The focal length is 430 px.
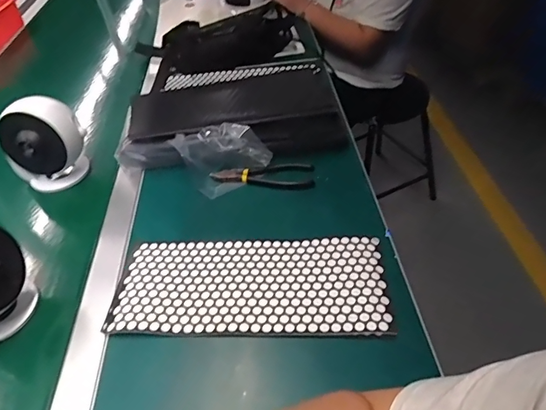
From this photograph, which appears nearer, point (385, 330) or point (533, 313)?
point (385, 330)

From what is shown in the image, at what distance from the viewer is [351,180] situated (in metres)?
0.63

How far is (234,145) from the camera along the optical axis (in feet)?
2.09

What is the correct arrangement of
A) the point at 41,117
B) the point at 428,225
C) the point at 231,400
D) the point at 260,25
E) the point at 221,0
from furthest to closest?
the point at 428,225 → the point at 221,0 → the point at 260,25 → the point at 41,117 → the point at 231,400

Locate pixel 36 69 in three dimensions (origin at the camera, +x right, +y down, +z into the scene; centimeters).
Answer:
(-71.3, -40.8, 128.8)

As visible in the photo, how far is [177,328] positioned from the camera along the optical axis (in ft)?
1.55

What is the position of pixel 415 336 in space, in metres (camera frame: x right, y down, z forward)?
(0.150, 0.138, 0.449)

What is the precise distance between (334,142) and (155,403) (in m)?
0.44

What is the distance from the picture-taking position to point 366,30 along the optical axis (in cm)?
108.2

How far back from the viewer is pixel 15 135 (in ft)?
2.03

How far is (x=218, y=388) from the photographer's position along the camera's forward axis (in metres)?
0.43

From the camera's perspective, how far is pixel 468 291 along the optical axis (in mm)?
1812

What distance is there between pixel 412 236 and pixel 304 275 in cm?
134.3

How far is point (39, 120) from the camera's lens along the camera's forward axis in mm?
609

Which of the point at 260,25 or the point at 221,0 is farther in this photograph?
the point at 221,0

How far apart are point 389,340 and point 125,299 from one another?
11.82 inches

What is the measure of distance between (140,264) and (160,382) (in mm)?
158

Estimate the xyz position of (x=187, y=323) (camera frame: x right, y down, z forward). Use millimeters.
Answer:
(-96, 132, 476)

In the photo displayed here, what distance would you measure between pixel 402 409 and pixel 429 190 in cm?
140.2

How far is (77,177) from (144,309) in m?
0.33

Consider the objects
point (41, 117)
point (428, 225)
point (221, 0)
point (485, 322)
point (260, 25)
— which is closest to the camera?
point (41, 117)

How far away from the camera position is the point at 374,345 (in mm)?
447

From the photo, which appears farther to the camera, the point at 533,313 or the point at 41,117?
the point at 533,313
